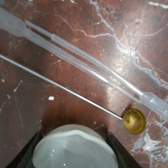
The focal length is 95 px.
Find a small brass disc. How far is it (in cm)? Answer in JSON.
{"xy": [134, 121], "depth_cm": 8.2}
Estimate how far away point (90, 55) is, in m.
0.08
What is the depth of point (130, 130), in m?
0.08
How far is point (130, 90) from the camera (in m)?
0.08
